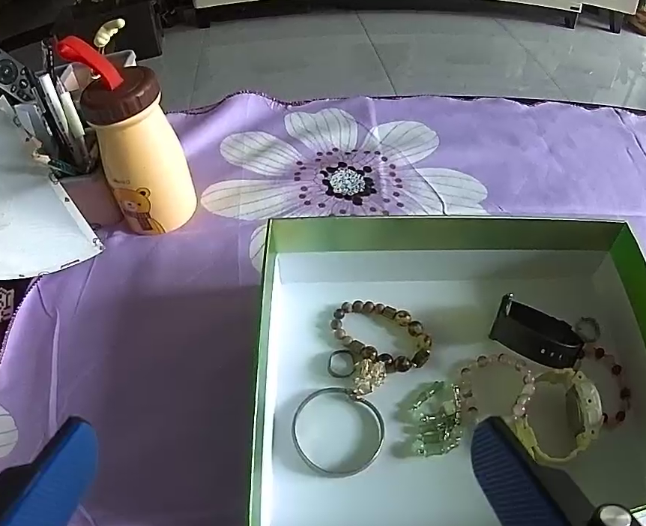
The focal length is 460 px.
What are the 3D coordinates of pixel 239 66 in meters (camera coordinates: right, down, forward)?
(-0.268, -0.660, 1.428)

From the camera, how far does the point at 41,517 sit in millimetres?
70

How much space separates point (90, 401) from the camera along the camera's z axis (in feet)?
0.960

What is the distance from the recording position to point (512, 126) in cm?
48.7

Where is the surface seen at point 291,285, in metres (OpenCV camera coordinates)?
(-0.024, 0.017, 0.352)

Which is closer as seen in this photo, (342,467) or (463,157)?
(342,467)

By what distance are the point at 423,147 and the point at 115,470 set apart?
403 millimetres

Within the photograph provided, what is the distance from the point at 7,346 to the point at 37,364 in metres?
0.038

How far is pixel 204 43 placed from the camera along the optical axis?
1.552 meters

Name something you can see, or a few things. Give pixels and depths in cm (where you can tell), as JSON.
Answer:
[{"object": "silver bangle", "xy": [337, 432]}, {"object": "green box", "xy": [265, 383]}, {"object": "purple flowered cloth", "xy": [148, 353], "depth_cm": 31.9}, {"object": "green bead bracelet", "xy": [435, 419]}, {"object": "brown bead bracelet", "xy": [382, 332]}]

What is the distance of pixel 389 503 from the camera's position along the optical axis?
0.834 feet

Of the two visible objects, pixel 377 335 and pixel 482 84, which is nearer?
pixel 377 335

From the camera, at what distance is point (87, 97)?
296mm

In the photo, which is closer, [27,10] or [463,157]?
[463,157]

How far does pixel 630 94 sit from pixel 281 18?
1420 mm

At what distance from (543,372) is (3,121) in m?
0.496

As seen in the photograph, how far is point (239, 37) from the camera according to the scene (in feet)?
5.131

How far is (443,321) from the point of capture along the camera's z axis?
33.3 centimetres
